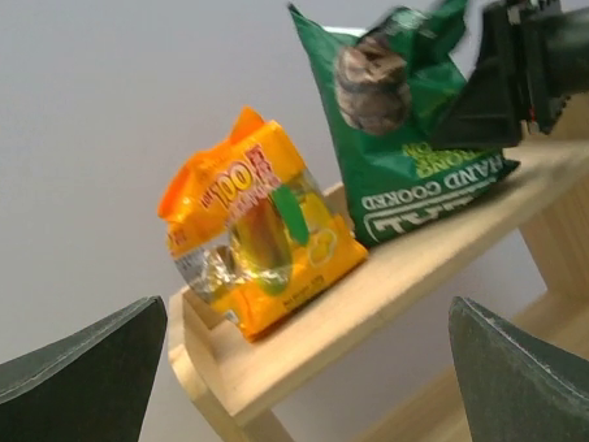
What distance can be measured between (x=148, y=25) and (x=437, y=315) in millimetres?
496

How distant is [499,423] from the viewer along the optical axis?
0.344 ft

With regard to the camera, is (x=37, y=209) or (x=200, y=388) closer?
(x=200, y=388)

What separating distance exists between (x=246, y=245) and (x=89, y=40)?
291 millimetres

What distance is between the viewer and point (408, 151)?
42.1 cm

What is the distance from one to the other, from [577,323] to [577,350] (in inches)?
1.80

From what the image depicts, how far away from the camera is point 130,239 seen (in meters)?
0.579

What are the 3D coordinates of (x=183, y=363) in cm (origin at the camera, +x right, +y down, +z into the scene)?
(-7.7, 9.9, 35.5)

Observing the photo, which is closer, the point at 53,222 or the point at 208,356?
the point at 208,356

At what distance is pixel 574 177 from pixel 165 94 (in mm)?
419

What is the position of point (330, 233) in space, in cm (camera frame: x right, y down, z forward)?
(3.2, 1.1, 44.1)

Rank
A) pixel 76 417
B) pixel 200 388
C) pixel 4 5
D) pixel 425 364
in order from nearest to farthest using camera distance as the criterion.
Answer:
pixel 76 417, pixel 200 388, pixel 4 5, pixel 425 364

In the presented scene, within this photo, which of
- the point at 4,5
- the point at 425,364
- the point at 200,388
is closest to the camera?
the point at 200,388

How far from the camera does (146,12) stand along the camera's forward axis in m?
0.562

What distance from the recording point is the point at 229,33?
0.588 m

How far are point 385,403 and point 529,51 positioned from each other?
0.480 meters

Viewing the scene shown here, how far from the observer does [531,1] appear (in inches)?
13.26

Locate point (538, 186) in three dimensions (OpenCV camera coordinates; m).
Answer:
(0.196, -0.028, 0.397)

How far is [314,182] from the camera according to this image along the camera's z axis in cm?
45.9

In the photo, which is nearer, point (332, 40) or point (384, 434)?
point (332, 40)

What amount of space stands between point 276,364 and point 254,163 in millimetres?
167

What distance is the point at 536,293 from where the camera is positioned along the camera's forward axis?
70.2 centimetres

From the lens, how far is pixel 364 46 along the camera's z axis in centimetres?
39.4
